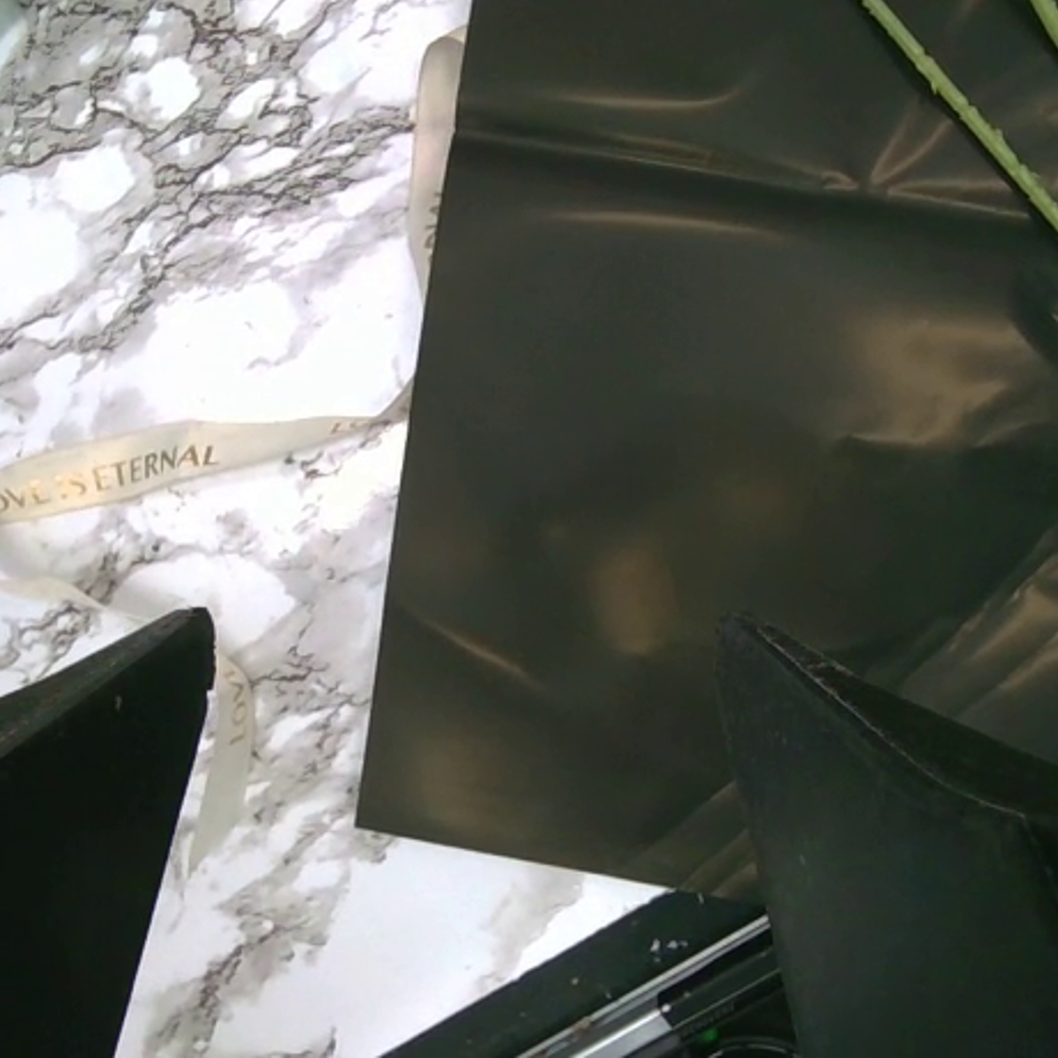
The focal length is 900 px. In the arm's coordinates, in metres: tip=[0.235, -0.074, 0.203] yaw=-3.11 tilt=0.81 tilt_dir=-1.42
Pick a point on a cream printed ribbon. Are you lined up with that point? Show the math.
Cream printed ribbon: at (116, 470)
Spot straight below the gripper: (546, 530)
Error right in the picture ≈ -0.170 m
Error up in the picture ≈ 0.023 m
Picture right, in the arm's axes = (cos(yaw), sin(yaw)) = (cos(-3.11), sin(-3.11)) = (-1.000, -0.032)
Picture up, in the arm's axes = (-sin(yaw), cos(yaw)) = (0.032, -1.000)
Move = error right × picture right + error up × picture up = -0.170 × (-1.000, -0.032) + 0.023 × (0.032, -1.000) = (0.171, -0.018) m
New position = tip + move = (0.235, -0.074) + (0.171, -0.018) = (0.406, -0.092) m
Length of the move = √(0.171² + (-0.018)²) = 0.172 m
Lined up (within 0.02 m)? 0.172 ≥ 0.02, so no
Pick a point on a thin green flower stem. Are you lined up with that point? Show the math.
Thin green flower stem: at (985, 132)
Spot straight below the gripper: (546, 530)
Error right in the picture ≈ 0.147 m
Error up in the picture ≈ 0.134 m
Picture right, in the arm's axes = (cos(yaw), sin(yaw)) = (cos(-3.11), sin(-3.11)) = (-1.000, -0.032)
Picture up, in the arm's axes = (-sin(yaw), cos(yaw)) = (0.032, -1.000)
Move = error right × picture right + error up × picture up = 0.147 × (-1.000, -0.032) + 0.134 × (0.032, -1.000) = (-0.143, -0.139) m
New position = tip + move = (0.235, -0.074) + (-0.143, -0.139) = (0.092, -0.213) m
Length of the move = √((-0.143)² + (-0.139)²) = 0.199 m
Lined up (within 0.02 m)? 0.199 ≥ 0.02, so no
